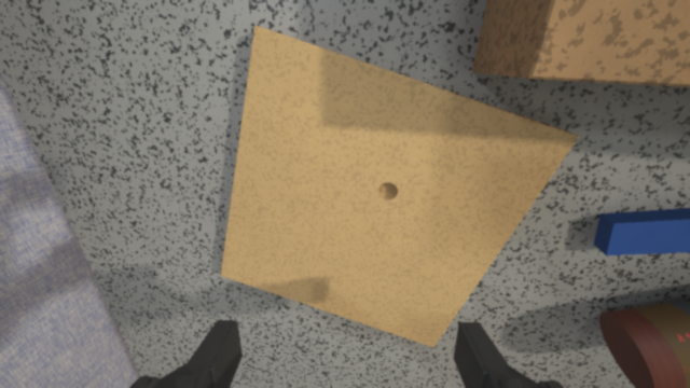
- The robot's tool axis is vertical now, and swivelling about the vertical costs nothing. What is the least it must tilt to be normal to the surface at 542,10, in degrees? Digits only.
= 90
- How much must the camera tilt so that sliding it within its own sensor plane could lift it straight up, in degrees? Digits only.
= 64
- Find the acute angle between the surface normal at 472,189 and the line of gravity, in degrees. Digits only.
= 0
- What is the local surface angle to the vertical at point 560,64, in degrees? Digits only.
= 90
